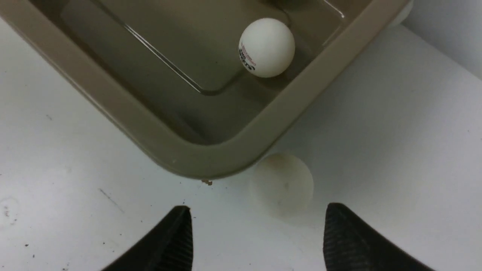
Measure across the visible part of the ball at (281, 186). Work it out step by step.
Actual size: about 3.9 cm
Opposite edges: (261, 207), (304, 163)
Size in the image = sqrt((304 - 261)^2 + (207 - 163)^2) = 62 px
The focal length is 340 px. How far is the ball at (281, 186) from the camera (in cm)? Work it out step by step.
Distance from the camera = focal length * actual size / size in the image = 340 * 3.9 / 62 = 21.4 cm
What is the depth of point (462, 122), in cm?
26.7
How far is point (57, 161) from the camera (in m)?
0.23
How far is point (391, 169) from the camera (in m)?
0.25
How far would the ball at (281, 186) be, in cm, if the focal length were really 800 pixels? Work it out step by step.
Distance from the camera = focal length * actual size / size in the image = 800 * 3.9 / 62 = 50.3 cm
